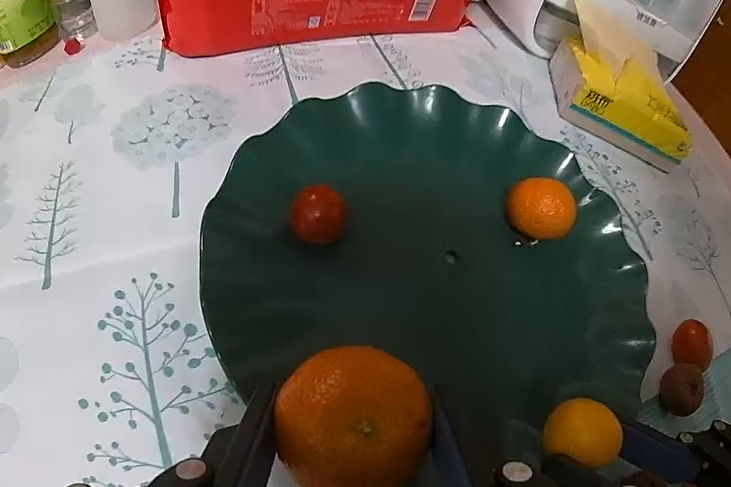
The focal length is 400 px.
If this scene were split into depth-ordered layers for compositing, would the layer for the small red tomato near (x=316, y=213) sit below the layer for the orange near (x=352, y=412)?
yes
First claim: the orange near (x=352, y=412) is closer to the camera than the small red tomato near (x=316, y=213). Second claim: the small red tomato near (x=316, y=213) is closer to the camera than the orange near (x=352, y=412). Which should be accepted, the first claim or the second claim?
the first claim
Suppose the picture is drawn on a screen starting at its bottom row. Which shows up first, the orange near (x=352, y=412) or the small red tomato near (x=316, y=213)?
the orange
